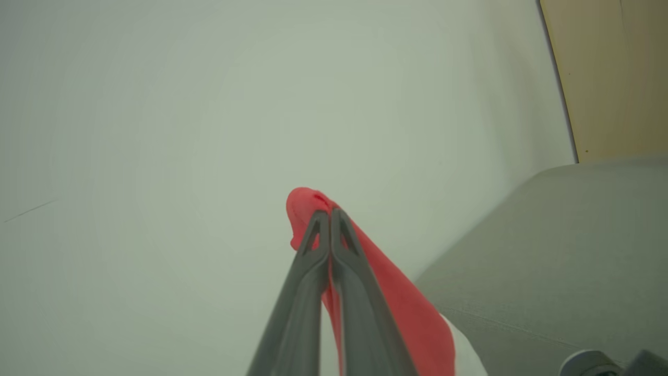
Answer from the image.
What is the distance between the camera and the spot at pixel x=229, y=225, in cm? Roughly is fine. 50
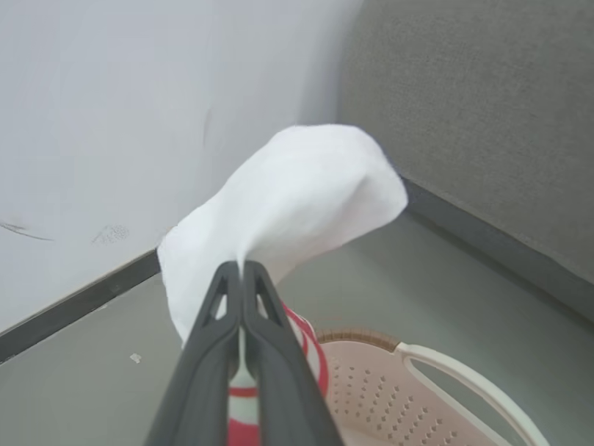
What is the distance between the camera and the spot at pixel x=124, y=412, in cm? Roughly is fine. 39
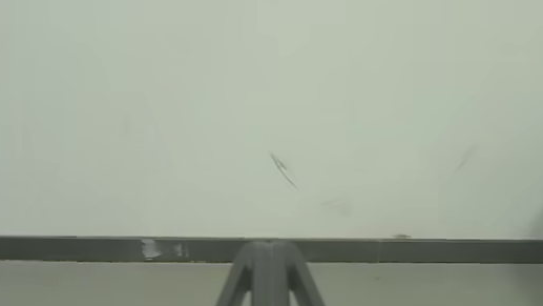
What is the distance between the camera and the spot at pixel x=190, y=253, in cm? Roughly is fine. 78
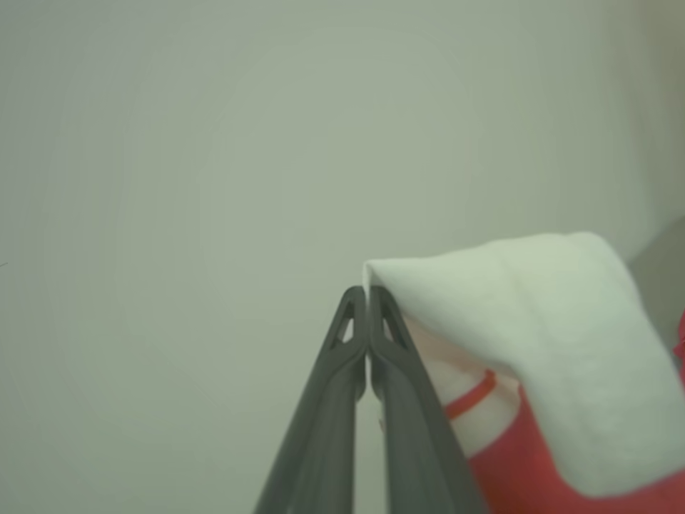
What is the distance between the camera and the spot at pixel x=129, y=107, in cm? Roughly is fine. 44
